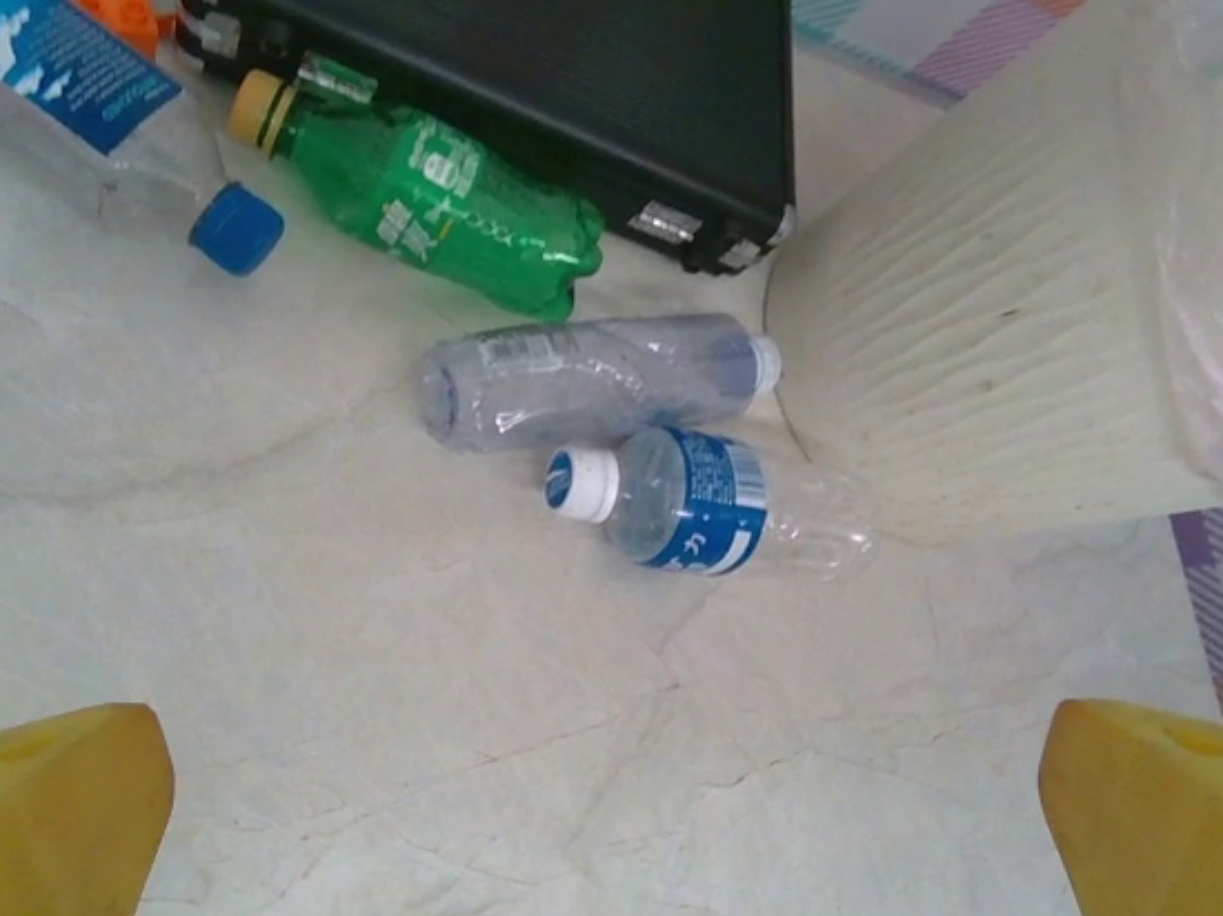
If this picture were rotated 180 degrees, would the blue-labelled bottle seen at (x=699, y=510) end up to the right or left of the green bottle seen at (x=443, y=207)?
Left

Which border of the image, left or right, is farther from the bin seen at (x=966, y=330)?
Left

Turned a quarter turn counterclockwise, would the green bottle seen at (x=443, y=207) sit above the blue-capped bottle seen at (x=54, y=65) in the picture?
Yes

